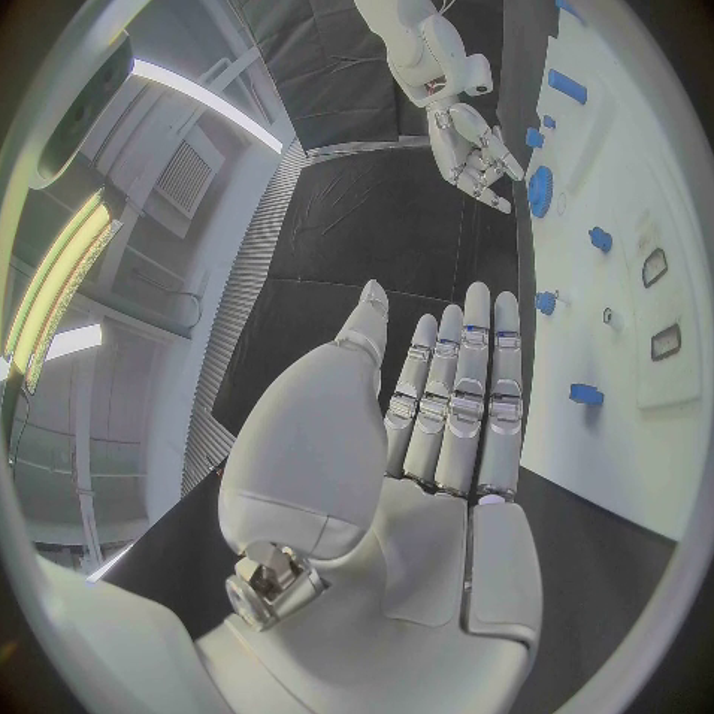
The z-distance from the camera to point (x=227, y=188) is 5 feet.
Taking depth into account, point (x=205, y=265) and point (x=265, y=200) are 2 feet apart.
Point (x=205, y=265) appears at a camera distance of 5 feet.
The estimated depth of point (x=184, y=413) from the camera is 4 feet.
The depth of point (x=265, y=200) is 5 feet.
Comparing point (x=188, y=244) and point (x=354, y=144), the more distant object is point (x=188, y=244).
